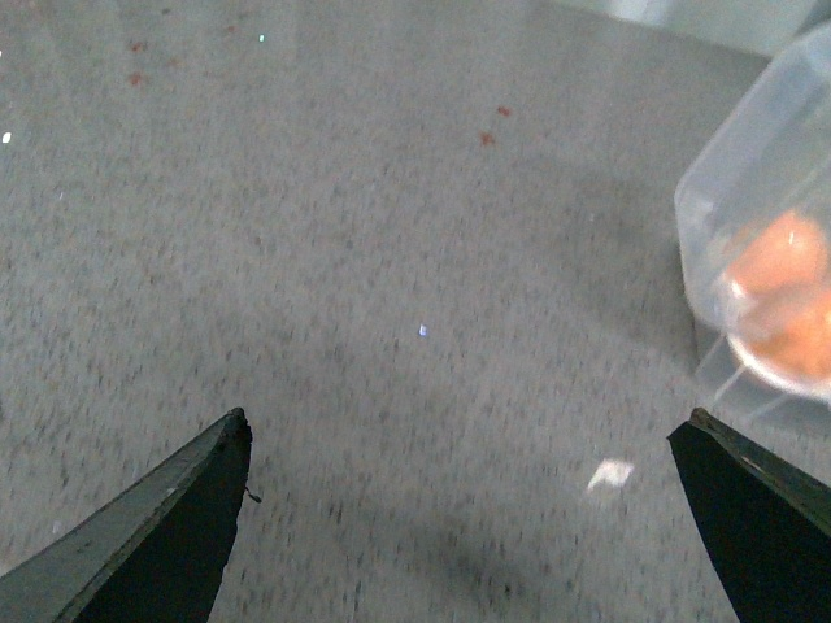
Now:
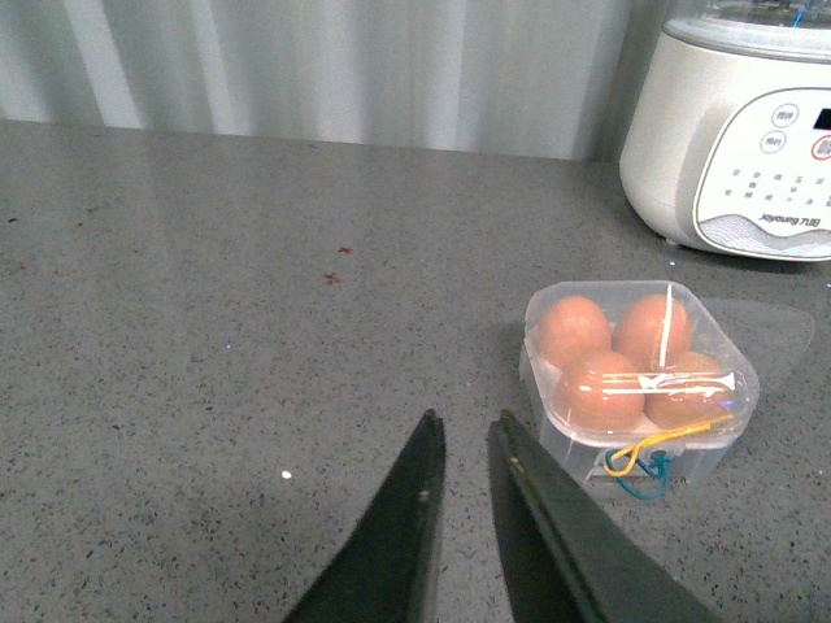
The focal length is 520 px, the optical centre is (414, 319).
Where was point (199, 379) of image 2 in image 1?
[341, 212]
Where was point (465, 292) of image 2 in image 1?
[633, 185]
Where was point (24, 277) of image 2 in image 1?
[175, 71]
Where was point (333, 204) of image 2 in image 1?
[494, 57]
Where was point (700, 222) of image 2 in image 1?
out of view
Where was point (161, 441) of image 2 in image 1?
[300, 266]
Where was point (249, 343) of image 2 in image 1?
[395, 187]
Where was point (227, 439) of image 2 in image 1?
[366, 279]
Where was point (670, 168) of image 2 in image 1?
out of view
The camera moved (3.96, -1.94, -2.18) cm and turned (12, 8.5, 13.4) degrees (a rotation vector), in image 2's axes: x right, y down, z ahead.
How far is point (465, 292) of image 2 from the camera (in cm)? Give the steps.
In image 1: (633, 185)
Lens distortion: small
Without the rotation = (633, 185) rotated by (-12, -8.5, -13.4) degrees = (520, 265)
Parallax in x = 520 - 465 = 55 px
Pixels from centre = 520 - 414 = 106 px
Depth = (focal length * move right - pixels from centre * move ahead) / parallax = (520 * 3.96 - 106 * (-2.18)) / 55 = (2059.2 - (-231.08)) / 55 = 2290.28 / 55 = 41.6 cm
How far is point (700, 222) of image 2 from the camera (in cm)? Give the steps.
In image 1: out of view, so can't triangulate
Depth by eye ≈ 43.2 cm
